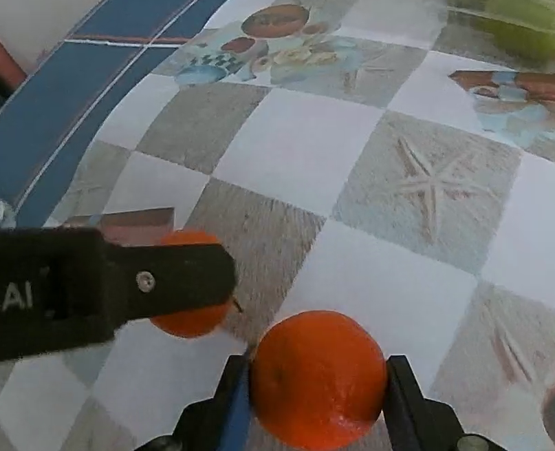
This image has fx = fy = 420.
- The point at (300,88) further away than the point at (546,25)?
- yes
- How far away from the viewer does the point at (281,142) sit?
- Somewhere near 20 cm.
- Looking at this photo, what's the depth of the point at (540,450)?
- About 10 cm from the camera.
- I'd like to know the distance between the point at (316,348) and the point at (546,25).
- Roughly 18 cm.
